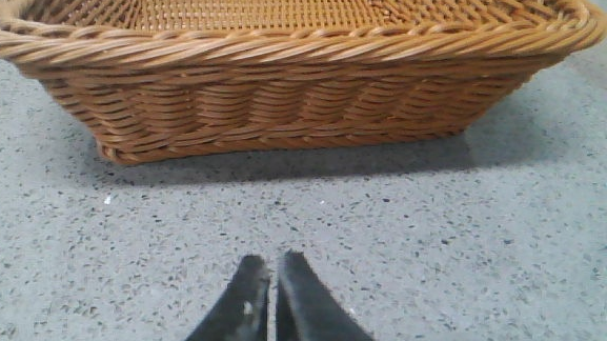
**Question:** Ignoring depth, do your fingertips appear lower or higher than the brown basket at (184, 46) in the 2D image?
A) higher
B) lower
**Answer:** B

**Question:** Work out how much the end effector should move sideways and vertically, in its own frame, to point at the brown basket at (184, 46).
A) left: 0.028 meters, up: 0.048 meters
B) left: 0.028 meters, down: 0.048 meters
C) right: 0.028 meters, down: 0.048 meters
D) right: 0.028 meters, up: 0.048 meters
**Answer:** A

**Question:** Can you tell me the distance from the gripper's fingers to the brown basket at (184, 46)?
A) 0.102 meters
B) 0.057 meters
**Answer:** A

